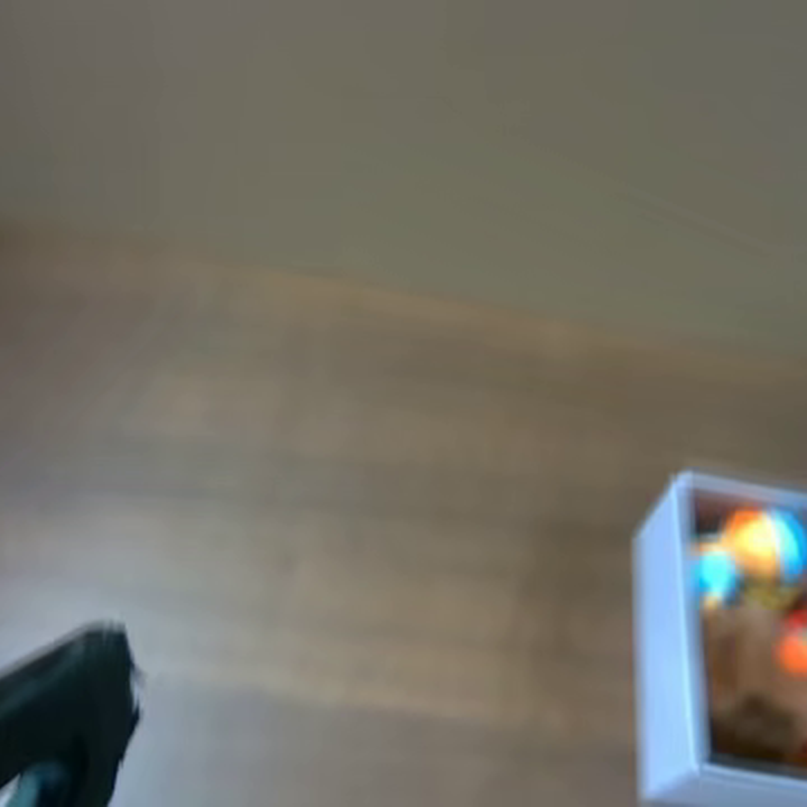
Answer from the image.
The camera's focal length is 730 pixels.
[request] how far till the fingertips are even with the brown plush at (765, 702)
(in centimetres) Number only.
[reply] 21.3
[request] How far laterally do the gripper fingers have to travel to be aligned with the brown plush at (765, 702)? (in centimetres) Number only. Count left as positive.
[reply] -15.2
